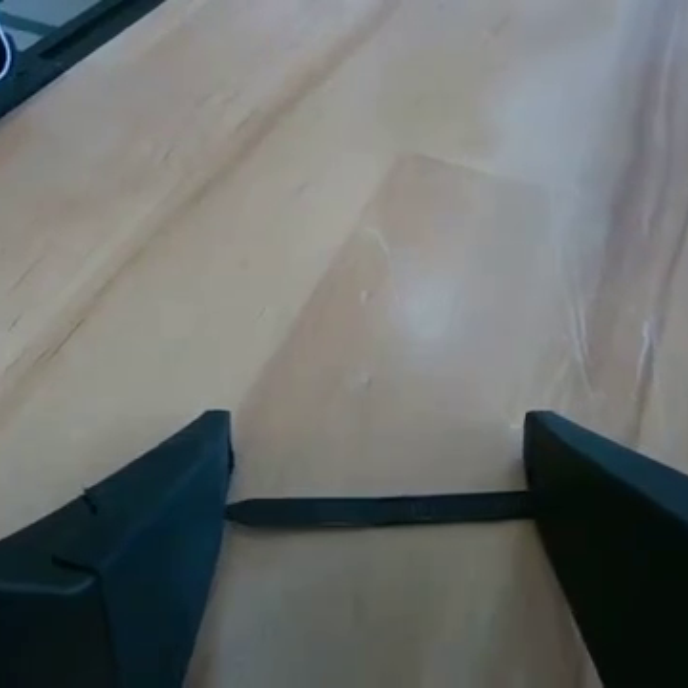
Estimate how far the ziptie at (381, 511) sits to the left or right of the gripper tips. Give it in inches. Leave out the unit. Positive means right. -0.2
